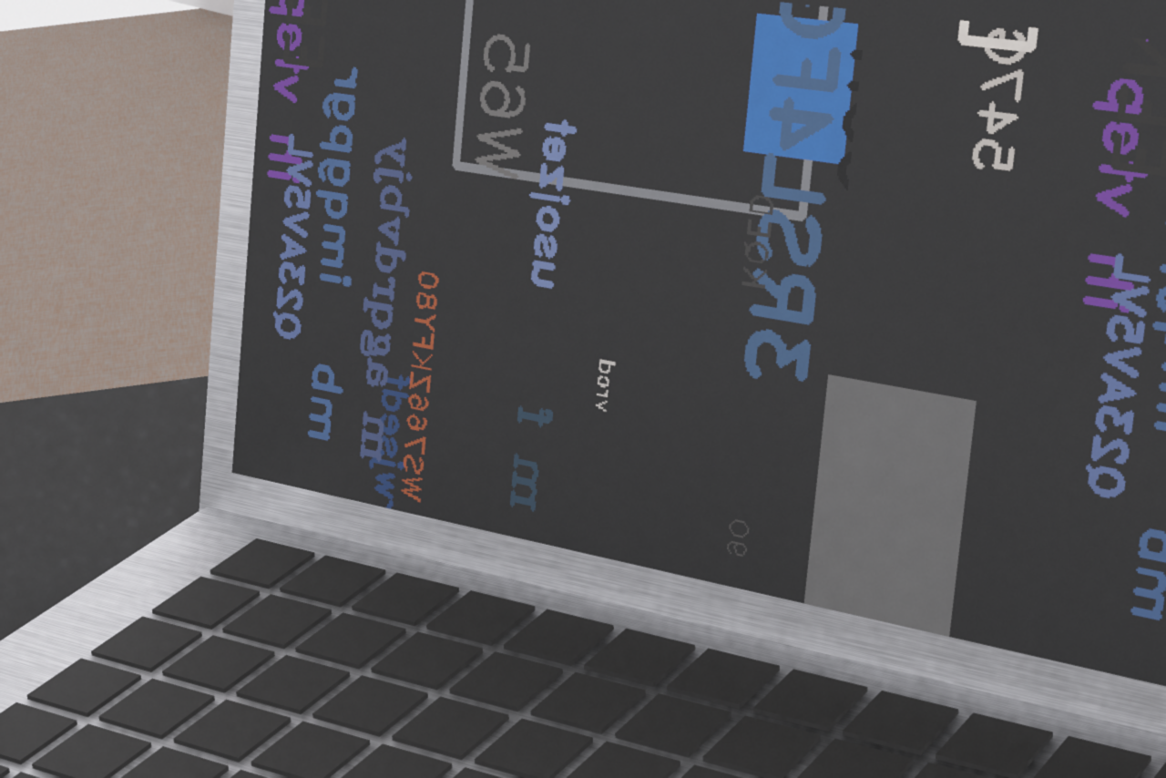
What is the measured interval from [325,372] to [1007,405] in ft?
0.52

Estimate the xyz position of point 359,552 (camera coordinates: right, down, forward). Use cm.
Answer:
(-4.8, 3.5, 59.1)

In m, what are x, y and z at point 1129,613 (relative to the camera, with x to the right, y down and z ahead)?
(0.100, 0.041, 0.501)

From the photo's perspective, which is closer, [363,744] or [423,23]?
[363,744]

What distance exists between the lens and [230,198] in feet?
1.99

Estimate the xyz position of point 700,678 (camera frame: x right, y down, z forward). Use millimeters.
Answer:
(23, 56, 530)

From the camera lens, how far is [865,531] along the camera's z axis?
0.53m

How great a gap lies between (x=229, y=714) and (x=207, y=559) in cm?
6.9

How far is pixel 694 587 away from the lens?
1.807ft

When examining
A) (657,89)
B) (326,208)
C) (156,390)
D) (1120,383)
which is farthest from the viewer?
(156,390)

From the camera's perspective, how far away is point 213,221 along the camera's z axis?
3.50 m

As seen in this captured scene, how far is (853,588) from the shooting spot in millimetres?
531

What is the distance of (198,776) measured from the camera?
1.676 ft

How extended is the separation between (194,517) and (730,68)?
166mm

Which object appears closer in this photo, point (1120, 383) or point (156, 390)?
point (1120, 383)

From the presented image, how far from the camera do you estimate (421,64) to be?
0.57 metres

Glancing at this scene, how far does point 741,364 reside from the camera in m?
0.54

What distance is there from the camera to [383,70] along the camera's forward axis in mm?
579

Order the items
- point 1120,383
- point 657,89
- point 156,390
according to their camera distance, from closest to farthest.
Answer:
point 1120,383, point 657,89, point 156,390

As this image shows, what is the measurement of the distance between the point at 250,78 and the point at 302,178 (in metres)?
0.03

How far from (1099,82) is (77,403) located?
0.31 metres

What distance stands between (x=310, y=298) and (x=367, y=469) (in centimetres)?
3.9

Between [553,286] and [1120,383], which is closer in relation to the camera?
[1120,383]
